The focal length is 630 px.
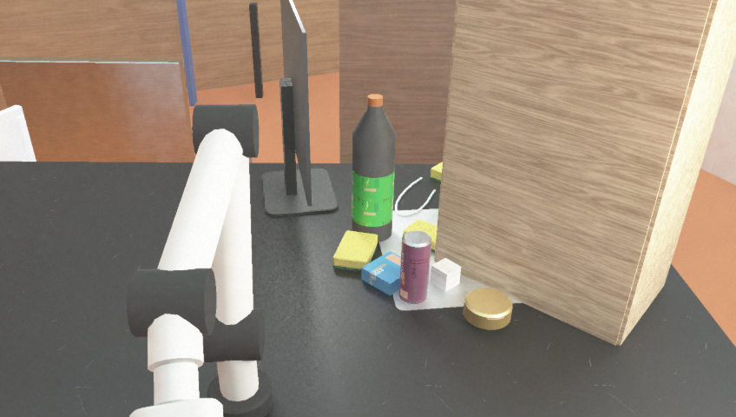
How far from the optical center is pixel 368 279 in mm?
1213

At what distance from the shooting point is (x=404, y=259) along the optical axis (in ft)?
3.680

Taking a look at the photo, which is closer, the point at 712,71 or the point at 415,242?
the point at 712,71

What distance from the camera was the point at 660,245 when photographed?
3.446 ft

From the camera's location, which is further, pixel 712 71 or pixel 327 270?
pixel 327 270

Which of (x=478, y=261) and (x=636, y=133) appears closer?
(x=636, y=133)

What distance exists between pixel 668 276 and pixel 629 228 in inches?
13.97

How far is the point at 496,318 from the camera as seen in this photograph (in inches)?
42.79

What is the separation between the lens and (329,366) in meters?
1.023

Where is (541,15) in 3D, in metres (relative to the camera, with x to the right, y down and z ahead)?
(0.261, -0.291, 0.946)

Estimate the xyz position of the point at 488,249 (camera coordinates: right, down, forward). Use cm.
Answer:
(22.6, 7.7, 118.1)

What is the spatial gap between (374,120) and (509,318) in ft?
1.482

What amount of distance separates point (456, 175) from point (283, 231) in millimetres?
427

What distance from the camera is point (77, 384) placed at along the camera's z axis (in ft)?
3.209

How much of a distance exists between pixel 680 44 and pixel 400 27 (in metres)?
1.919

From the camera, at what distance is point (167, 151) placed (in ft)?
9.230

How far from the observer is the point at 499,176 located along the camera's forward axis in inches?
43.43

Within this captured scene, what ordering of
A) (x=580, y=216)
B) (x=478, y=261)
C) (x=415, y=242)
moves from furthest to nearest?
1. (x=478, y=261)
2. (x=415, y=242)
3. (x=580, y=216)

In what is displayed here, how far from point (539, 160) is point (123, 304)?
78.2cm

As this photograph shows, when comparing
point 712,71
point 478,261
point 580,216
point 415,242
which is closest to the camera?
point 712,71

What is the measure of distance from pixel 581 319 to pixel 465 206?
28.5 centimetres

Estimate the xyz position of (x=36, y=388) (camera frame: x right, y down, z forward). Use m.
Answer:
(-0.512, 0.278, 0.969)

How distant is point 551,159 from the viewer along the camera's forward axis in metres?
1.024
